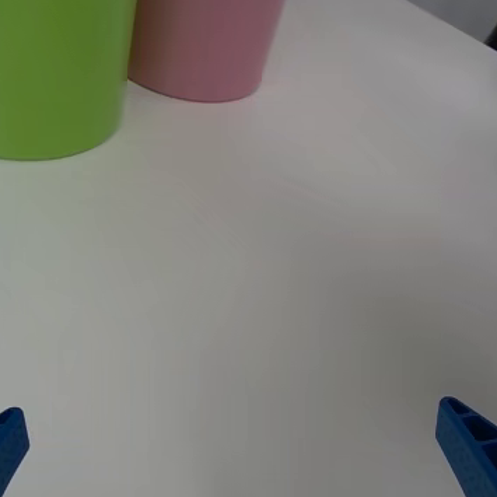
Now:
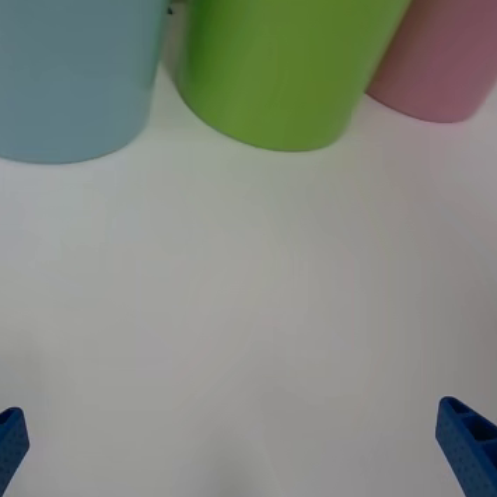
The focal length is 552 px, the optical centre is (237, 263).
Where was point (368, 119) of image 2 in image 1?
[143, 112]
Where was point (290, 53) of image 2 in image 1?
[10, 52]
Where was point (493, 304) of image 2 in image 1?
[285, 273]
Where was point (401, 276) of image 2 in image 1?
[185, 266]
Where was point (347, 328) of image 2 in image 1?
[125, 335]
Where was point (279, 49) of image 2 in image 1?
out of view
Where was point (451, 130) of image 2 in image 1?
[233, 110]
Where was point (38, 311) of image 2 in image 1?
out of view
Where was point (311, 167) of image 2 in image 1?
[80, 172]
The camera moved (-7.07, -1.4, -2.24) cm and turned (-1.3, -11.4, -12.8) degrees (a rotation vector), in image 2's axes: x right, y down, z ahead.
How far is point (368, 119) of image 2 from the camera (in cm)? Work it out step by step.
Same point in image 1: (143, 112)
Lens distortion: small
Without the rotation = (143, 112) rotated by (1.3, 11.4, 12.8) degrees = (290, 95)
Disparity in x = 290 - 368 = -78 px
Pixels from centre = 290 - 237 = 53 px
Depth = (focal length * move right - pixels from centre * move ahead) / disparity = (552 * (-7.07) - 53 * (-2.24)) / (-78) = (-3902.64 - (-118.72)) / (-78) = -3783.92 / (-78) = 48.5 cm
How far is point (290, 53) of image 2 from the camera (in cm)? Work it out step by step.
Same point in image 1: (10, 52)
Lens distortion: small
Without the rotation = (10, 52) rotated by (1.3, 11.4, 12.8) degrees = (178, 17)
Disparity in x = 178 - 290 = -112 px
Pixels from centre = 178 - 237 = -59 px
Depth = (focal length * move right - pixels from centre * move ahead) / disparity = (552 * (-7.07) - (-59) * (-2.24)) / (-112) = (-3902.64 - 132.16) / (-112) = -4034.8 / (-112) = 36.0 cm
